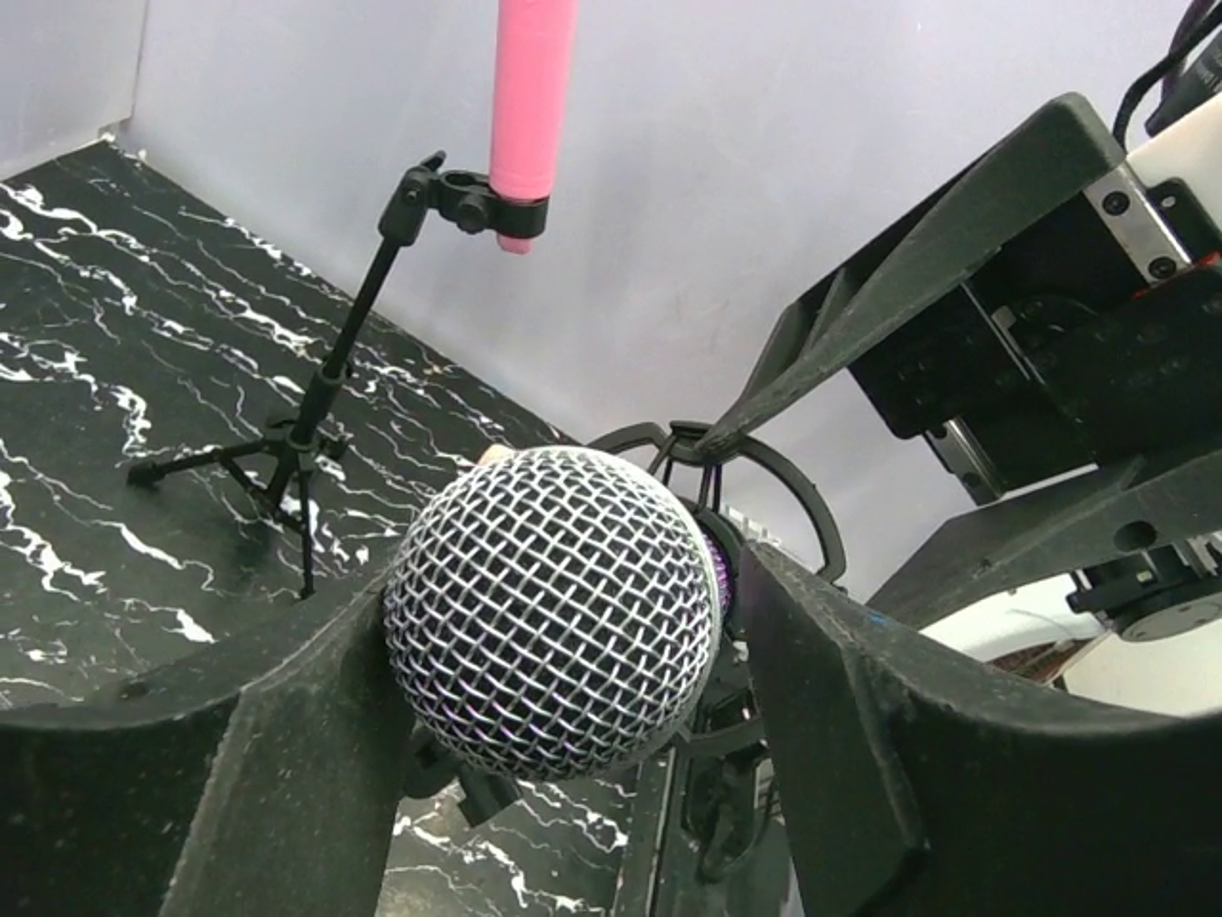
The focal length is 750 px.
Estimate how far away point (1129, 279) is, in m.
0.194
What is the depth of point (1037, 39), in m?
0.526
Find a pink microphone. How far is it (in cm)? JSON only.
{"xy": [531, 27], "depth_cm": 32.2}
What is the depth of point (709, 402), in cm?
79.0
